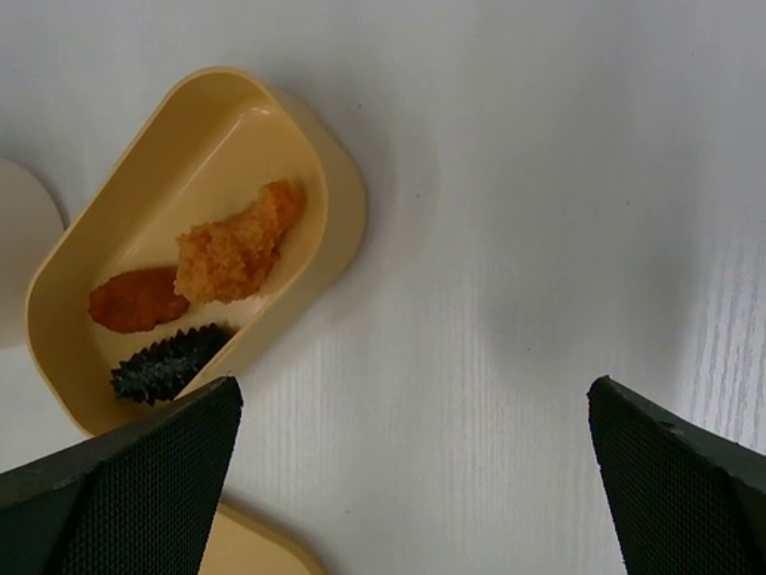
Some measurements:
Relative to the jaws, the side-to-side position of the round container at (5,217) is 211 mm to the left.
The axial distance from the jaws to the round container at (5,217) is 146 mm.
